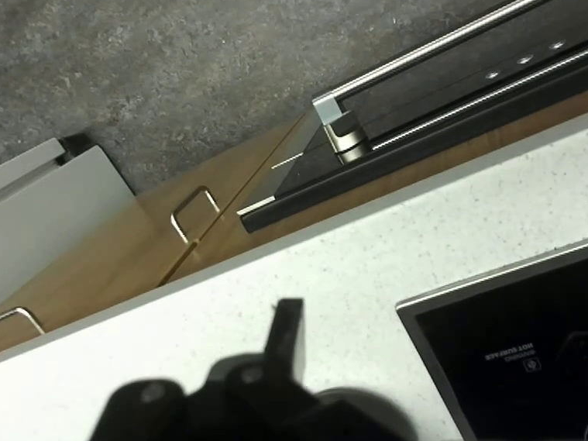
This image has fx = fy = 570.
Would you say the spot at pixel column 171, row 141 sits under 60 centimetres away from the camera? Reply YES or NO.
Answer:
NO
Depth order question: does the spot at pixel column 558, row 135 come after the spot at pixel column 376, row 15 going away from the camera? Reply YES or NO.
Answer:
NO
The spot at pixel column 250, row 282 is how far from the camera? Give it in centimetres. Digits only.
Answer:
41.7
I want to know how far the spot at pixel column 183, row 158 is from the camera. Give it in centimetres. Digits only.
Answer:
141.7
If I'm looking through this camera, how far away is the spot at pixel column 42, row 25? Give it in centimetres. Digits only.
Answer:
137.5
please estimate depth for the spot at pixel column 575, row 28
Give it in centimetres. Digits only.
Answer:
52.0
